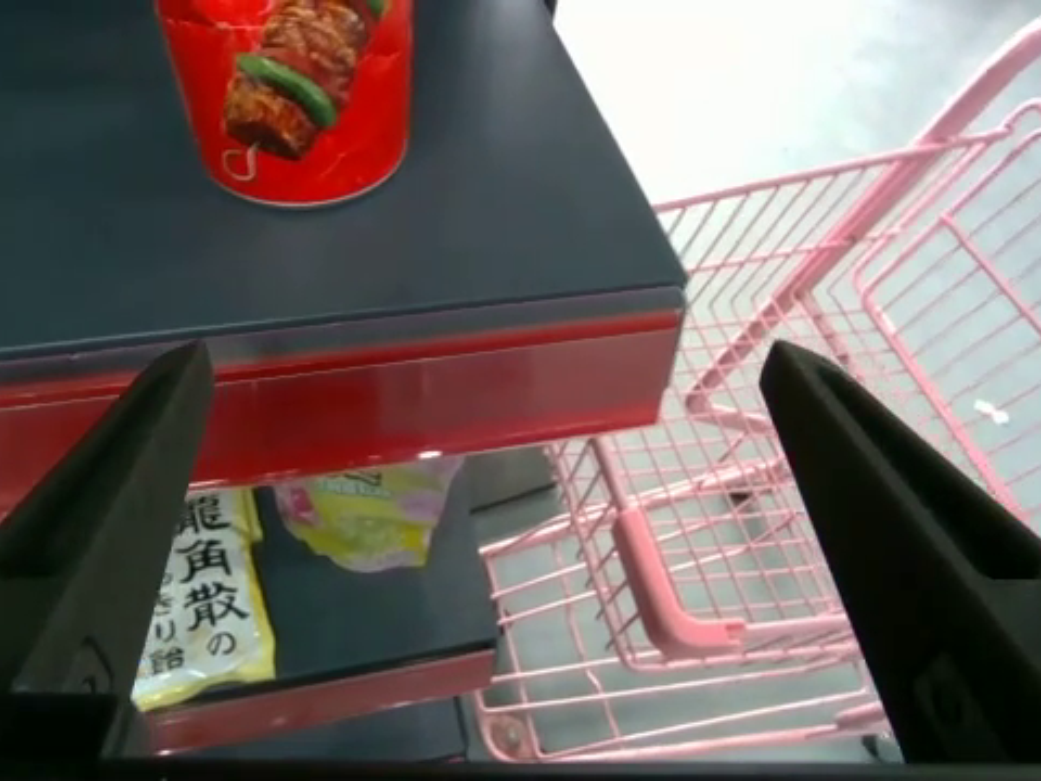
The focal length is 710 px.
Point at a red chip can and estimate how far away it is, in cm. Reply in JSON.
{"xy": [293, 66], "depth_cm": 18.6}
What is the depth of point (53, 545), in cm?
7.8
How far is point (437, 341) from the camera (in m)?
0.205
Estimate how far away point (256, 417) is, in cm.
20.7
